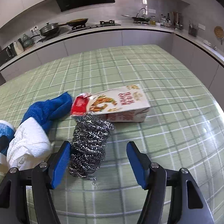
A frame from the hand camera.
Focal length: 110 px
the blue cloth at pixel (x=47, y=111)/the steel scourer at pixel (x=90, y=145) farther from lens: The blue cloth.
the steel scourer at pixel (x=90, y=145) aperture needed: 0.038 metres.
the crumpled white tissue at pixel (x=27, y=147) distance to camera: 0.092 metres.
